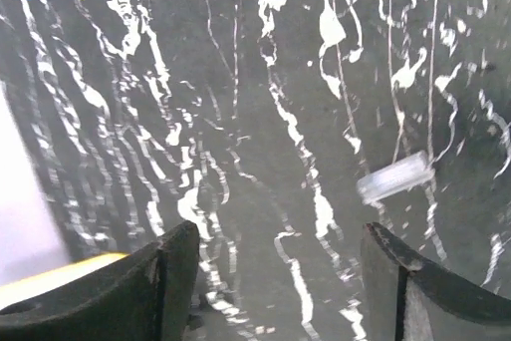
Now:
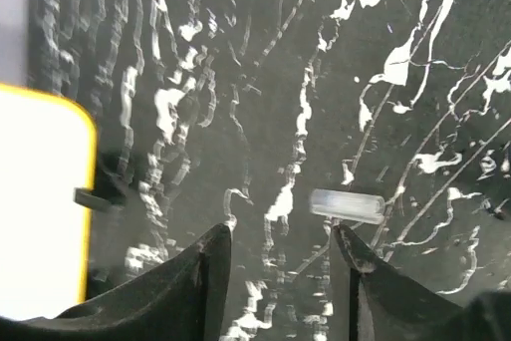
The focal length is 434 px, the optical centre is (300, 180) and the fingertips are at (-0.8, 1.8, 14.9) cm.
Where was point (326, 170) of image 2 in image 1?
[336, 154]
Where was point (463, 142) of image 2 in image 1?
[417, 37]
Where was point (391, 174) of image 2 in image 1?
[385, 111]
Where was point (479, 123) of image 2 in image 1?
[417, 13]
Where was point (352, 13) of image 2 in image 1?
[274, 20]
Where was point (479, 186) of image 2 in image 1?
[456, 59]
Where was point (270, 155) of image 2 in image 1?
[287, 179]
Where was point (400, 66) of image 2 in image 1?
[332, 25]
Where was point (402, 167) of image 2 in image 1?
[389, 97]
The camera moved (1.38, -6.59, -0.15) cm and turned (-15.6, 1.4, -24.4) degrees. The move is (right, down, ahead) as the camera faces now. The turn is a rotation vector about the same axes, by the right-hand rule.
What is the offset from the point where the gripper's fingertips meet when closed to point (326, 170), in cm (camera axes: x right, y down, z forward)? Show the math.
Match in image 1: (336, 154)
Lens distortion: small
Corrected for the turn = (336, 154) rotated by (15.6, -1.4, 24.4) degrees = (361, 51)
Disparity in y = 51 − 170 = -119 px
Pixels from centre = 51 − 180 = -129 px
Depth = (focal length × move down − pixels from centre × move ahead) / disparity = (434 × (-6.59) − (-129) × (-0.15)) / (-119) = (-2860.06 − 19.35) / (-119) = -2879.41 / (-119) = 24.2 cm
Right of the camera = (x − centre x) × depth / focal length = (326 − 300) × 24.2 / 434 = 1.4 cm
Down from the camera = (y − centre y) × depth / focal length = (170 − 180) × 24.2 / 434 = -0.6 cm
From the fingertips = (right, down, depth) − fingertips = (1.4, -0.6, 24.2) − (-0.8, 1.8, 14.9) = (2.2, -2.4, 9.3) cm
Is that point where the fingertips would close? no
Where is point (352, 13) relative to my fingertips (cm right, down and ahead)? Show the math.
Match in image 1: (274, 20)
Lens distortion: small
Corrected for the turn = (274, 20) rotated by (15.6, -1.4, 24.4) degrees = (365, -128)
Disparity in y = -128 − 13 = -141 px
Pixels from centre = -128 − 180 = -308 px
Depth = (focal length × move down − pixels from centre × move ahead) / disparity = (434 × (-6.59) − (-308) × (-0.15)) / (-141) = (-2860.06 − 46.2) / (-141) = -2906.26 / (-141) = 20.6 cm
Right of the camera = (x − centre x) × depth / focal length = (352 − 300) × 20.6 / 434 = 2.5 cm
Down from the camera = (y − centre y) × depth / focal length = (13 − 180) × 20.6 / 434 = -7.9 cm
From the fingertips = (right, down, depth) − fingertips = (2.5, -7.9, 20.6) − (-0.8, 1.8, 14.9) = (3.3, -9.7, 5.7) cm
Is that point where the fingertips would close? no
